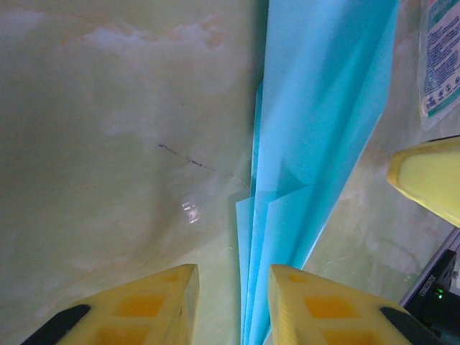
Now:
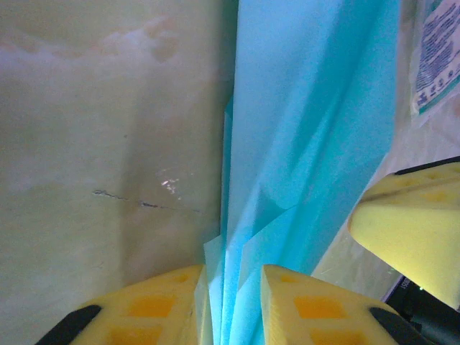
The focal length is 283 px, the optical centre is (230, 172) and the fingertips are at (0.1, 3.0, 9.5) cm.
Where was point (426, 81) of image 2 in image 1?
[434, 86]
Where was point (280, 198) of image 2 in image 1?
[300, 173]
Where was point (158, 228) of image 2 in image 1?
[201, 184]
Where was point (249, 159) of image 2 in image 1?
[275, 136]
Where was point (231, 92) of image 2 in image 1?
[261, 76]
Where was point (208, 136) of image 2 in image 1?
[243, 112]
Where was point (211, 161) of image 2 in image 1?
[244, 133]
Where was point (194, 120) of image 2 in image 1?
[232, 98]
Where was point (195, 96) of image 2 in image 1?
[234, 78]
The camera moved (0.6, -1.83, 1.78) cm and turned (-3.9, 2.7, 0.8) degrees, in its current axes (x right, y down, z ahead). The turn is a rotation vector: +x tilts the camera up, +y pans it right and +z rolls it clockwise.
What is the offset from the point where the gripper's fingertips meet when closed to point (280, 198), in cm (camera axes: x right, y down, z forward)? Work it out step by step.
Same point in image 1: (300, 173)
Lens distortion: small
Corrected for the turn = (300, 173) rotated by (3.9, -2.7, -0.8) degrees = (286, 153)
Shift in y = 153 − 198 = -45 px
Pixels from centre = 153 − 172 = -19 px
Depth = (focal length × move down − pixels from centre × move ahead) / shift = (283 × (-1.83) − (-19) × 1.78) / (-45) = (-517.89 − (-33.82)) / (-45) = -484.07 / (-45) = 10.8 cm
Right of the camera = (x − centre x) × depth / focal length = (280 − 230) × 10.8 / 283 = 1.9 cm
Down from the camera = (y − centre y) × depth / focal length = (198 − 172) × 10.8 / 283 = 1.0 cm
Offset = (right, down, depth) − fingertips = (1.9, 1.0, 10.8) − (0.1, 3.0, 9.5) = (1.8, -2.0, 1.3) cm
Between the fingers? no
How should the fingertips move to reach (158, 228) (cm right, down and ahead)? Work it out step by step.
Same point in image 1: (201, 184)
Lens distortion: small
Corrected for the turn = (201, 184) rotated by (3.9, -2.7, -0.8) degrees = (188, 165)
Shift in y = 165 − 228 = -63 px
Pixels from centre = 165 − 172 = -7 px
Depth = (focal length × move down − pixels from centre × move ahead) / shift = (283 × (-1.83) − (-7) × 1.78) / (-63) = (-517.89 − (-12.46)) / (-63) = -505.43 / (-63) = 8.0 cm
Right of the camera = (x − centre x) × depth / focal length = (158 − 230) × 8.0 / 283 = -2.0 cm
Down from the camera = (y − centre y) × depth / focal length = (228 − 172) × 8.0 / 283 = 1.6 cm
Offset = (right, down, depth) − fingertips = (-2.0, 1.6, 8.0) − (0.1, 3.0, 9.5) = (-2.1, -1.4, -1.5) cm
Between the fingers? no
